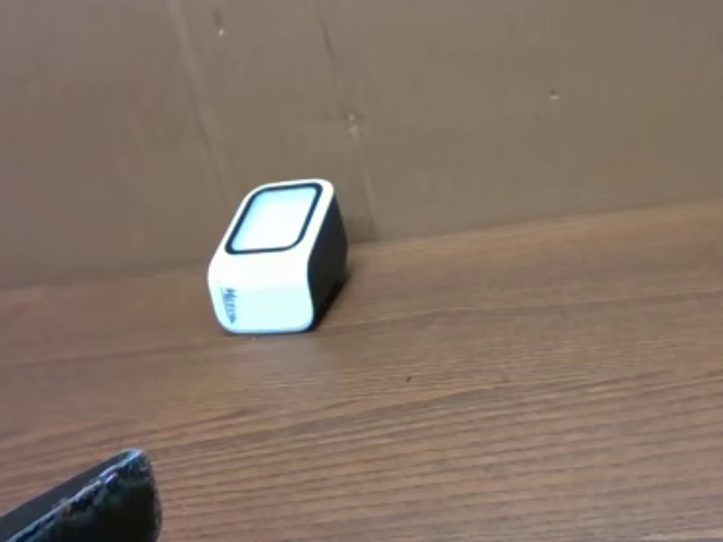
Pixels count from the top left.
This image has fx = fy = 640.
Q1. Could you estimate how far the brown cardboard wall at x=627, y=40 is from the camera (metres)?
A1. Approximately 0.516 m.

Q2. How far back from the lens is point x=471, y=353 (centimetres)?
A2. About 44.4 cm.

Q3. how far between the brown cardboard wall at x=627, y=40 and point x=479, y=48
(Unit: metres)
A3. Around 0.129 m.

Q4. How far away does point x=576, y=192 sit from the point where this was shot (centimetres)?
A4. It's roughly 58.9 cm from the lens.

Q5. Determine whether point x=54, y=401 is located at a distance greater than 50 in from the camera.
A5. no

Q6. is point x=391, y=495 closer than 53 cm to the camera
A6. yes

